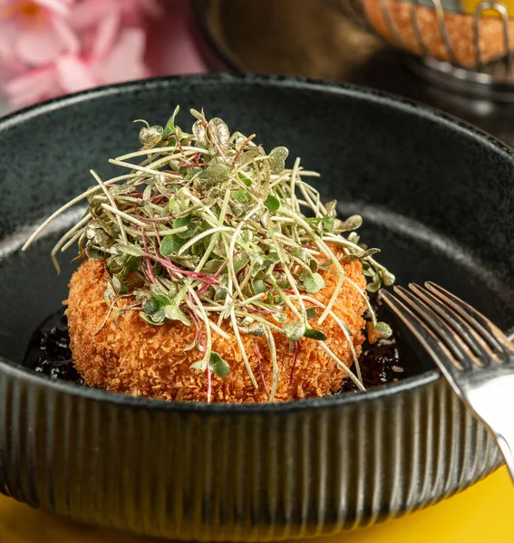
The straight-line distance between the fork tine at pixel (423, 337) and the fried croquette at pixel (170, 363) is 7 cm.
The fried croquette has a depth from the camera of 35 cm.
The estimate for the length of the fried croquette is 7 cm.
